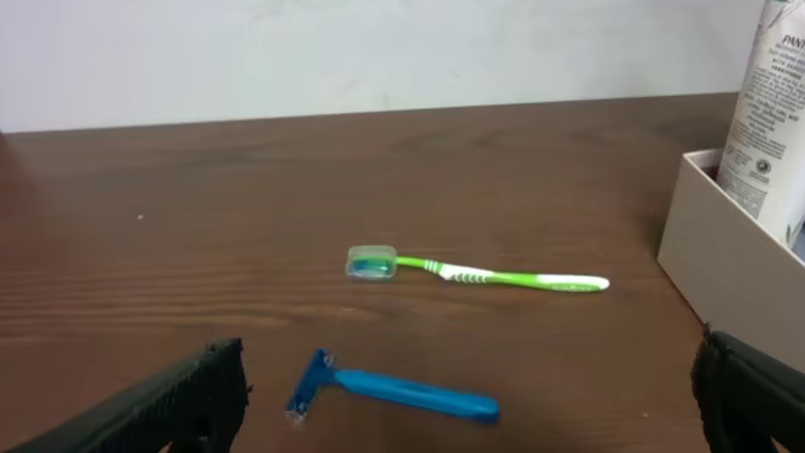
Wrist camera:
From the jaws, how far left or right is the toothbrush at (x=374, y=262)? -> 6.2cm left or so.
How far ahead, along the approach direction, is the toothbrush at (x=374, y=262) from the gripper fingers? -> Around 21.8cm to go.
